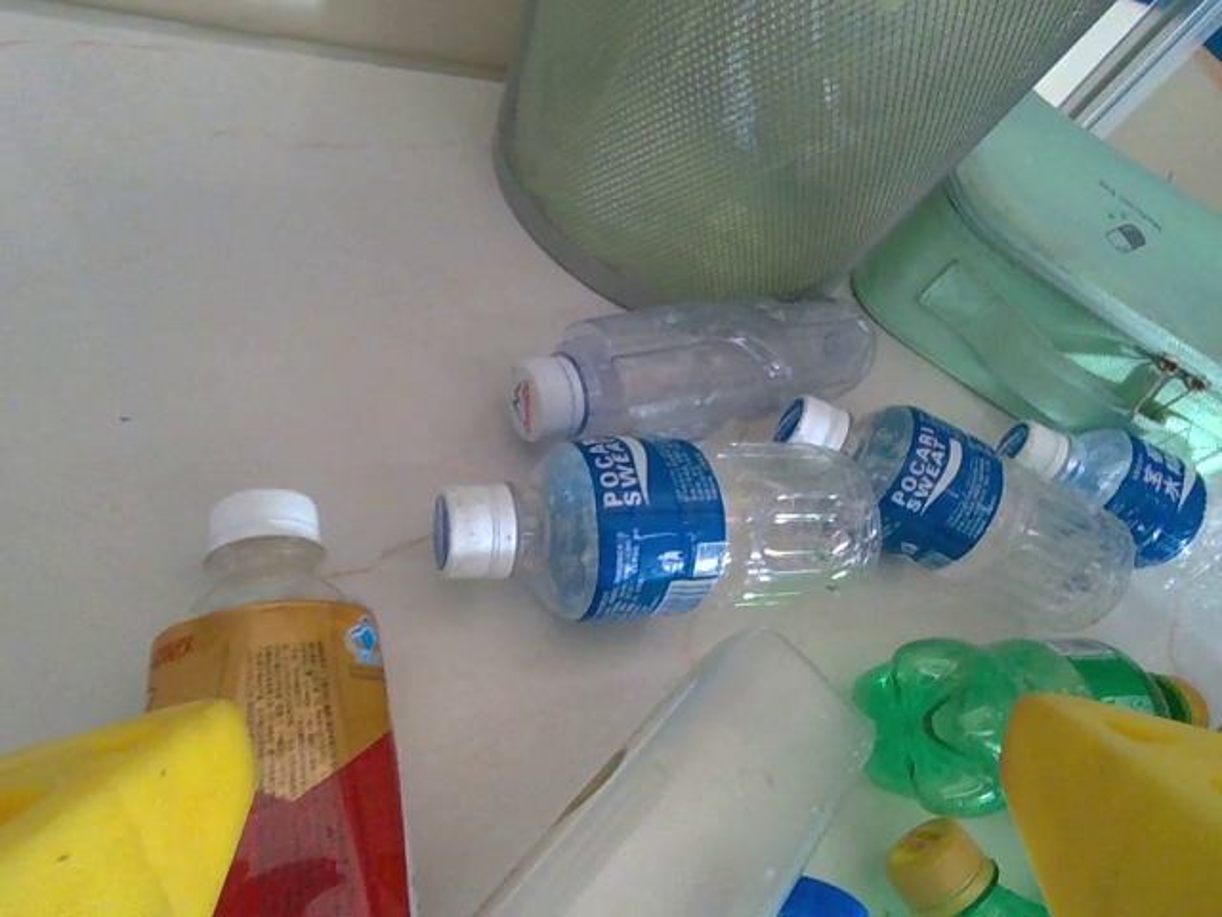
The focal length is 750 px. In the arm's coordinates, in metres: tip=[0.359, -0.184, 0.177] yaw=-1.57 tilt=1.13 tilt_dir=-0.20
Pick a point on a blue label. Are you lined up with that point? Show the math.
Blue label: pixel (655, 486)
Spot straight below the gripper: (409, 889)
Error right in the picture ≈ 0.050 m
Error up in the picture ≈ 0.108 m
Picture right, in the arm's axes = (cos(yaw), sin(yaw)) = (cos(-1.57), sin(-1.57)) = (0.001, -1.000)
Picture up, in the arm's axes = (-sin(yaw), cos(yaw)) = (1.000, 0.001)
Move = error right × picture right + error up × picture up = 0.050 × (0.001, -1.000) + 0.108 × (1.000, 0.001) = (0.108, -0.050) m
Target = tip + move = (0.359, -0.184) + (0.108, -0.050) = (0.467, -0.234) m
Distance to move = √(0.108² + (-0.050)²) = 0.119 m
Lined up (within 0.02 m)? 0.119 ≥ 0.02, so no
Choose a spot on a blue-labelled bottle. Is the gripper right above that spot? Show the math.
Blue-labelled bottle: pixel (965, 514)
Spot straight below the gripper: (409, 889)
Error right in the picture ≈ 0.196 m
Error up in the picture ≈ 0.136 m
Picture right, in the arm's axes = (cos(yaw), sin(yaw)) = (cos(-1.57), sin(-1.57)) = (0.001, -1.000)
Picture up, in the arm's axes = (-sin(yaw), cos(yaw)) = (1.000, 0.001)
Move = error right × picture right + error up × picture up = 0.196 × (0.001, -1.000) + 0.136 × (1.000, 0.001) = (0.136, -0.196) m
Target = tip + move = (0.359, -0.184) + (0.136, -0.196) = (0.495, -0.380) m
Distance to move = √(0.136² + (-0.196)²) = 0.239 m
Lined up (within 0.02 m)? 0.239 ≥ 0.02, so no
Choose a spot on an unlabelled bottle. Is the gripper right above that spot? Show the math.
Unlabelled bottle: pixel (663, 371)
Spot straight below the gripper: (409, 889)
Error right in the picture ≈ 0.063 m
Error up in the picture ≈ 0.176 m
Picture right, in the arm's axes = (cos(yaw), sin(yaw)) = (cos(-1.57), sin(-1.57)) = (0.001, -1.000)
Picture up, in the arm's axes = (-sin(yaw), cos(yaw)) = (1.000, 0.001)
Move = error right × picture right + error up × picture up = 0.063 × (0.001, -1.000) + 0.176 × (1.000, 0.001) = (0.176, -0.063) m
Target = tip + move = (0.359, -0.184) + (0.176, -0.063) = (0.535, -0.247) m
Distance to move = √(0.176² + (-0.063)²) = 0.187 m
Lined up (within 0.02 m)? 0.187 ≥ 0.02, so no
